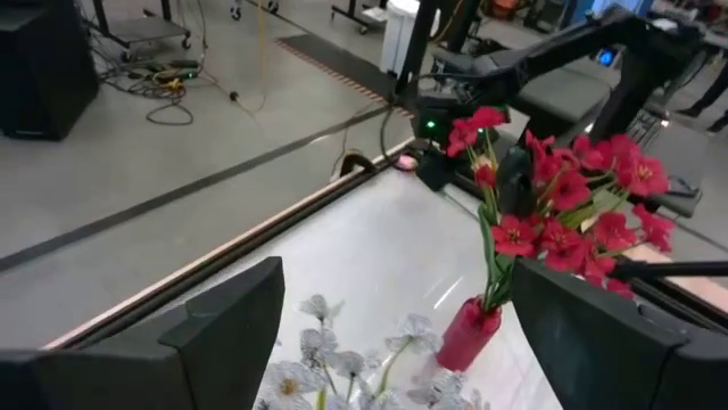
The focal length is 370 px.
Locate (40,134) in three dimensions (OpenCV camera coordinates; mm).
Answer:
(-1848, -414, 2059)

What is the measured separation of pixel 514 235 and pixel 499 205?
0.114 ft

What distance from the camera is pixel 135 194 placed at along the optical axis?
186.7cm

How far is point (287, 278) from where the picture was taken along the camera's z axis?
0.59m

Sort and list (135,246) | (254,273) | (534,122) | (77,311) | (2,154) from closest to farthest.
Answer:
1. (254,273)
2. (534,122)
3. (77,311)
4. (135,246)
5. (2,154)

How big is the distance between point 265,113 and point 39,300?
68.76 inches

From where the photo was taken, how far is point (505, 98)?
21.35 inches

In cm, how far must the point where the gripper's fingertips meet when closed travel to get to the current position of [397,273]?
53.8

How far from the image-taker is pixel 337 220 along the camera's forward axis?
0.70m

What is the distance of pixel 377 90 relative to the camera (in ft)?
10.97

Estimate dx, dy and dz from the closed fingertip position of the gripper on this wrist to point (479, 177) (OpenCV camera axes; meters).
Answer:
(0.102, -0.050, 0.258)

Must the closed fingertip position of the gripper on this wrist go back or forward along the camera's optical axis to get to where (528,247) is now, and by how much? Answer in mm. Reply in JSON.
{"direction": "forward", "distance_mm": 189}

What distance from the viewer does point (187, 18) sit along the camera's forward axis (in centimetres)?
374.0

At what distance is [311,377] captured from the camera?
40.8 centimetres

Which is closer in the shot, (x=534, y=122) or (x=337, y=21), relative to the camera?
(x=534, y=122)

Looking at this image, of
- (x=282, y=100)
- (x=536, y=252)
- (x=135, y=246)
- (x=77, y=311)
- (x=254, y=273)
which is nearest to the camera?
(x=254, y=273)

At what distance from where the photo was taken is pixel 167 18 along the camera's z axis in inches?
133.14

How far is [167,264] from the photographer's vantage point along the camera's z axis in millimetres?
1595

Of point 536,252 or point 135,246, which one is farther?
point 135,246

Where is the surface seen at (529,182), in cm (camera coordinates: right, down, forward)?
(13.4, -2.1, 30.2)

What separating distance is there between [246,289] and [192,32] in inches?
164.91

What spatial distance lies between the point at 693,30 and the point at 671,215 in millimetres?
646

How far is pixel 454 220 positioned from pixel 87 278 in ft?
4.97

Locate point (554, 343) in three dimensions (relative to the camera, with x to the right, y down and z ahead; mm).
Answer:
(44, 32, 86)

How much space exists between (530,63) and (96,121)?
2.60 m

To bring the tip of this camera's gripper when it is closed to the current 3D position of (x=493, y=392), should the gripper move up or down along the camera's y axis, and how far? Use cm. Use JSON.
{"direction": "down", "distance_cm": 23.8}

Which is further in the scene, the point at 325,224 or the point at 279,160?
the point at 279,160
